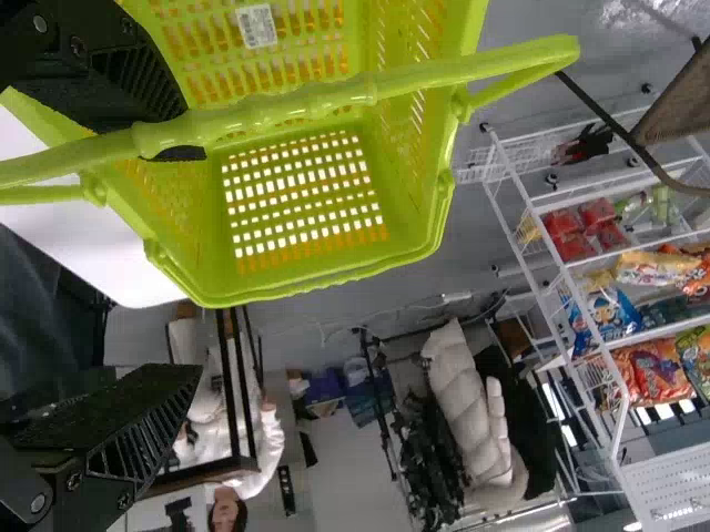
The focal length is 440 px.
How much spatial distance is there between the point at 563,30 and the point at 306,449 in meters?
4.33

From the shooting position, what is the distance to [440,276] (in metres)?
2.98

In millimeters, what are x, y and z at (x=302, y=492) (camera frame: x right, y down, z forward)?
(-422, 1886, 3531)

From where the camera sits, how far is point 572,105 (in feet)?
5.72

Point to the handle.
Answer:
(310, 101)

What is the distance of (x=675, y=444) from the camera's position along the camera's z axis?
199.44 inches

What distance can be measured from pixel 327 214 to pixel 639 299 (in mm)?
1783

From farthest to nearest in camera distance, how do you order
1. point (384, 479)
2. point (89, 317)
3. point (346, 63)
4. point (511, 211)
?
point (384, 479) > point (511, 211) > point (89, 317) > point (346, 63)

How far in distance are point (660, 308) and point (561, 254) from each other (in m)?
0.57

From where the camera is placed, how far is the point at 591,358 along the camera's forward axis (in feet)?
4.79

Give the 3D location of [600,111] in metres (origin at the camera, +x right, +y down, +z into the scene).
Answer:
(0.813, -0.497, 1.425)

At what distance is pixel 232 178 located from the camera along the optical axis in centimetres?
50.5

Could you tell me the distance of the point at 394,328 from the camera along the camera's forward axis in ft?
11.87

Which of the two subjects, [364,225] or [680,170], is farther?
[680,170]

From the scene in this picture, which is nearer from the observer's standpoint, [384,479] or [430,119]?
[430,119]

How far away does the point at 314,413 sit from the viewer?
4438mm

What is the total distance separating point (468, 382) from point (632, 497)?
6.035 feet

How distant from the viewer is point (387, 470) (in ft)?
14.47
